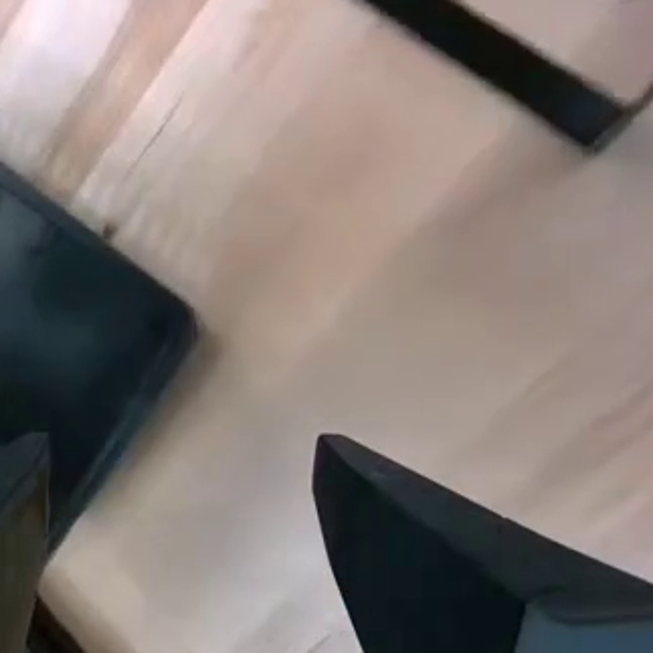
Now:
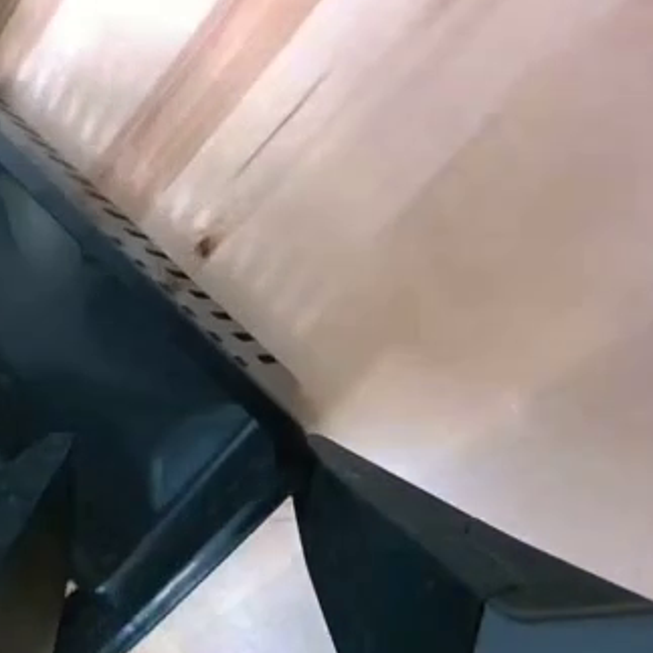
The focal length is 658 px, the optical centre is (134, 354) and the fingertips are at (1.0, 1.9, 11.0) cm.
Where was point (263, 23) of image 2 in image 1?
[139, 65]
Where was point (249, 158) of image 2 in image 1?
[135, 161]
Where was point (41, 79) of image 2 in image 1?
out of view
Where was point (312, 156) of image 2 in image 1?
[178, 158]
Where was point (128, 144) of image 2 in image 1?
[50, 155]
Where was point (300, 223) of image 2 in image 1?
[175, 205]
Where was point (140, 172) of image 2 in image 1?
[60, 175]
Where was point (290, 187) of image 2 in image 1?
[165, 181]
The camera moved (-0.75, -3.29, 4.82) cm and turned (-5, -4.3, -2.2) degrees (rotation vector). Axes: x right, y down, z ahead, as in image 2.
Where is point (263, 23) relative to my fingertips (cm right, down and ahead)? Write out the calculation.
Match in image 1: (139, 65)
Lens distortion: small
Corrected for the turn = (139, 65) rotated by (5, 4.3, 2.2) degrees = (203, -6)
Disparity in x = 203 - 263 = -60 px
Pixels from centre = 203 - 134 = 69 px
Depth = (focal length · move right - pixels from centre · move ahead) / disparity = (658 · (-0.75) - 69 · 4.82) / (-60) = (-493.5 - 332.58) / (-60) = -826.08 / (-60) = 13.8 cm
Right of the camera = (x - centre x) · depth / focal length = (263 - 134) · 13.8 / 658 = 2.7 cm
Down from the camera = (y - centre y) · depth / focal length = (23 - 354) · 13.8 / 658 = -6.9 cm
From the fingertips = (right, down, depth) - fingertips = (2.7, -6.9, 13.8) - (1.0, 1.9, 11.0) = (1.7, -8.8, 2.8) cm
Would closing now pinch that exact spot? no
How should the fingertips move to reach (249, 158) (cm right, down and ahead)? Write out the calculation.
Match in image 1: (135, 161)
Lens distortion: small
Corrected for the turn = (135, 161) rotated by (5, 4.3, 2.2) degrees = (194, 97)
Disparity in y = 97 - 158 = -61 px
Pixels from centre = 97 - 354 = -257 px
Depth = (focal length · move down - pixels from centre · move ahead) / disparity = (658 · (-3.29) - (-257) · 4.82) / (-61) = (-2164.82 - (-1238.74)) / (-61) = -926.08 / (-61) = 15.2 cm
Right of the camera = (x - centre x) · depth / focal length = (249 - 134) · 15.2 / 658 = 2.7 cm
Down from the camera = (y - centre y) · depth / focal length = (158 - 354) · 15.2 / 658 = -4.5 cm
From the fingertips = (right, down, depth) - fingertips = (2.7, -4.5, 15.2) - (1.0, 1.9, 11.0) = (1.7, -6.4, 4.2) cm
Would closing now pinch that exact spot? no
